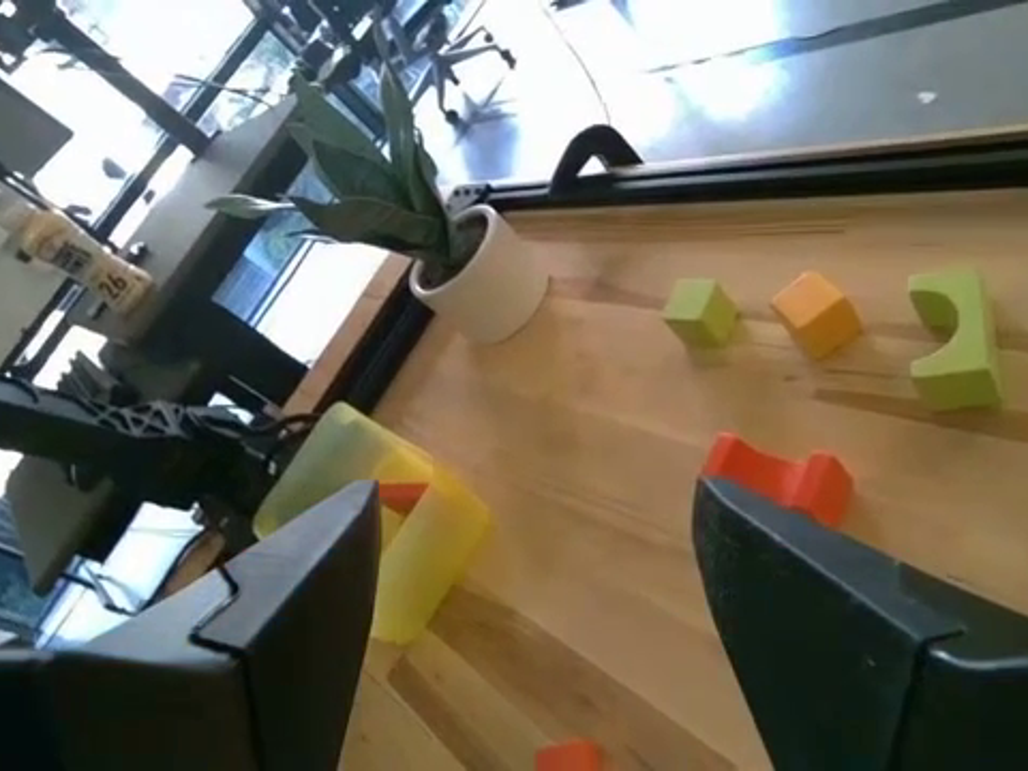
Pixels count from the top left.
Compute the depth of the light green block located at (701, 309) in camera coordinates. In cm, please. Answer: 41.7 centimetres.
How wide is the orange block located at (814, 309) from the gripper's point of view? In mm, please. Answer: 31 millimetres.
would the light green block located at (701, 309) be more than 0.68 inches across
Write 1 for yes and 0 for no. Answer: 1
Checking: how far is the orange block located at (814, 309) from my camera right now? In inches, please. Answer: 14.3 inches.
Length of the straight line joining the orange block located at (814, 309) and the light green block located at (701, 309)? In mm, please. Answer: 69 millimetres.
